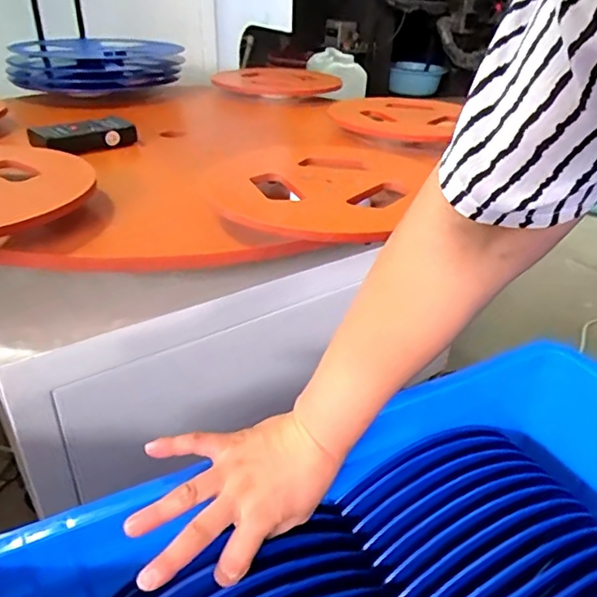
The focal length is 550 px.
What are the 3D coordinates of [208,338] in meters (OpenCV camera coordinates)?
(-0.106, 0.048, 0.649)

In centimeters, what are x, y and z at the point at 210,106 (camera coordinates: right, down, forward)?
(-17.2, -37.6, 107.5)

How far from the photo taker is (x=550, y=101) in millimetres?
236

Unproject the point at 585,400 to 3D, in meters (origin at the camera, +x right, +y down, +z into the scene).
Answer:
(0.306, 0.109, 0.574)

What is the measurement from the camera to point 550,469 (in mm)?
596

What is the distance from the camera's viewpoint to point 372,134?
0.857 metres

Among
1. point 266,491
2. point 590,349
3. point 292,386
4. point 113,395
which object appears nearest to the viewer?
point 266,491

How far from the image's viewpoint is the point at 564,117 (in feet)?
0.771

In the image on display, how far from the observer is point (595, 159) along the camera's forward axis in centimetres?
24.1

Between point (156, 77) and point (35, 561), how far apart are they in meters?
0.936

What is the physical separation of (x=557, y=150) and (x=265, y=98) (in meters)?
0.946

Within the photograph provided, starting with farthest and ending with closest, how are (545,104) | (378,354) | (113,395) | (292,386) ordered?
(292,386)
(113,395)
(378,354)
(545,104)

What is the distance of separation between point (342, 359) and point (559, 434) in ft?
1.160

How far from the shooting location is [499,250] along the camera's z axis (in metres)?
0.310

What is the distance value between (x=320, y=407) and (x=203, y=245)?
0.524 meters

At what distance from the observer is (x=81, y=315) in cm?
59.0

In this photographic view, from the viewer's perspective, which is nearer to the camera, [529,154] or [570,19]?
[570,19]

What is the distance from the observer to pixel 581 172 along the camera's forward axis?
247mm

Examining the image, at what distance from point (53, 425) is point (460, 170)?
0.490 m

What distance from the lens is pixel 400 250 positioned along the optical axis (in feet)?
1.067

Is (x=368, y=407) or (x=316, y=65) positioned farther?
(x=316, y=65)

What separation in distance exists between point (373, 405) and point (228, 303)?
0.949 feet
